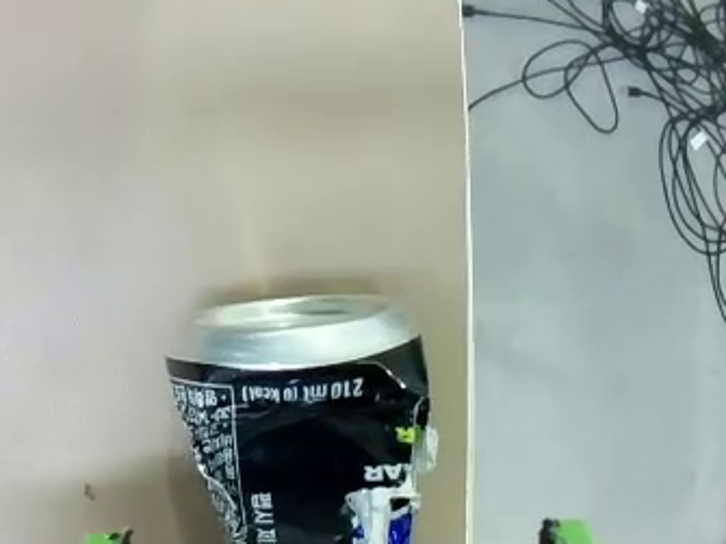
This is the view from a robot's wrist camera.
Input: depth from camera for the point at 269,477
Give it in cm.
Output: 14.0 cm
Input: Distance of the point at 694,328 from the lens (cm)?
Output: 119.4 cm
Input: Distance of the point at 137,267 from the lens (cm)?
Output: 17.6 cm
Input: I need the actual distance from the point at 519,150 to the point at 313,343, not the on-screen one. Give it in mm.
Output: 1019 mm
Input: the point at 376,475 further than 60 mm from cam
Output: yes
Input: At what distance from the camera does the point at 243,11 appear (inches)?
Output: 7.0 in
